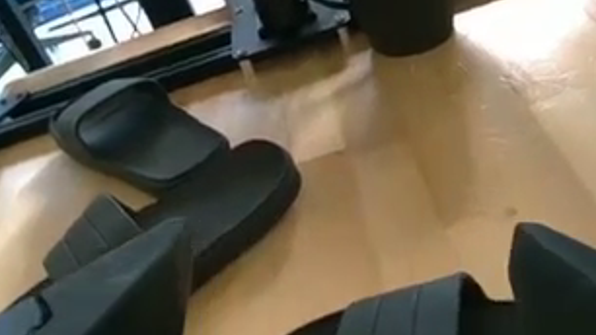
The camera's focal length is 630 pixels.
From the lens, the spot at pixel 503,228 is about four hundred six millimetres away.
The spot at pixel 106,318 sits sixty-nine millimetres from the camera.
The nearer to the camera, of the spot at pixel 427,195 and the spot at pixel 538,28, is the spot at pixel 427,195.
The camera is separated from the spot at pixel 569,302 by eighty-seven millimetres.
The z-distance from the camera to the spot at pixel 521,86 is five hundred ten millimetres.
